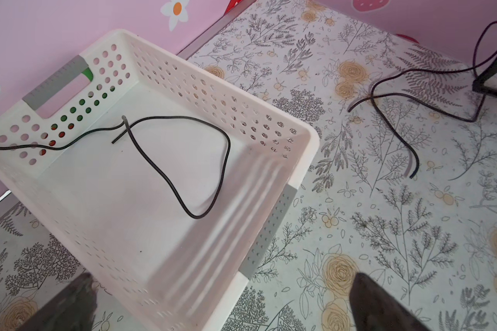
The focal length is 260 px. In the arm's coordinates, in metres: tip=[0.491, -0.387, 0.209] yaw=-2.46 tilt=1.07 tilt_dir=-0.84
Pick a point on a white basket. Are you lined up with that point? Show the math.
White basket: at (193, 87)
Spot straight below the gripper: (233, 307)
Gap right in the image: about -0.047 m
Gap up in the image: about 0.226 m
Image right, in the arm's axes = (cos(yaw), sin(yaw)) = (cos(-2.46), sin(-2.46)) = (-0.777, -0.630)
Image up, in the arm's axes = (-sin(yaw), cos(yaw)) = (0.630, -0.777)
Move = gap right * image right + gap up * image up = -0.047 * (-0.777, -0.630) + 0.226 * (0.630, -0.777) = (0.179, -0.146) m
Target = tip + move = (0.491, -0.387) + (0.179, -0.146) = (0.670, -0.533) m
Length of the move = sqrt(0.179^2 + (-0.146)^2) = 0.231 m
Lined up (within 0.02 m)? 0.231 >= 0.02, so no
